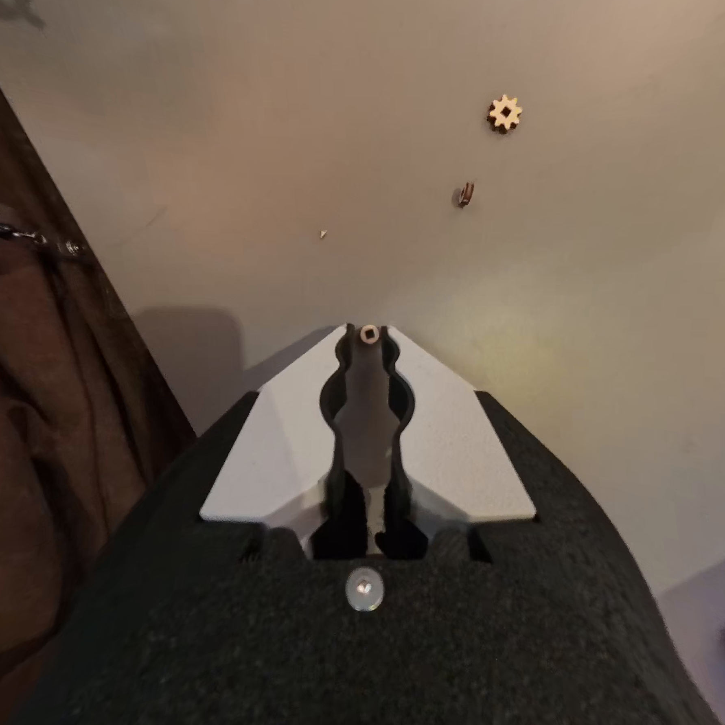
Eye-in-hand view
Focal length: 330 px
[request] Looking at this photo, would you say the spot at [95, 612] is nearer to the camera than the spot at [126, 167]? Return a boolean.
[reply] True
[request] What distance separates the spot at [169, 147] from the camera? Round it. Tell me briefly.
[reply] In camera coordinates, the spot at [169, 147] has a depth of 15 centimetres.
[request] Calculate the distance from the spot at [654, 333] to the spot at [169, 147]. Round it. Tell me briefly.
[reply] Straight-line distance, the spot at [654, 333] to the spot at [169, 147]: 24 centimetres.
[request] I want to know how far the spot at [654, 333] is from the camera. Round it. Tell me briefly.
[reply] From the lens, the spot at [654, 333] is about 16 centimetres away.
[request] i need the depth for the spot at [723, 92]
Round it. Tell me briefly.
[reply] The estimated depth of the spot at [723, 92] from the camera is 15 centimetres.
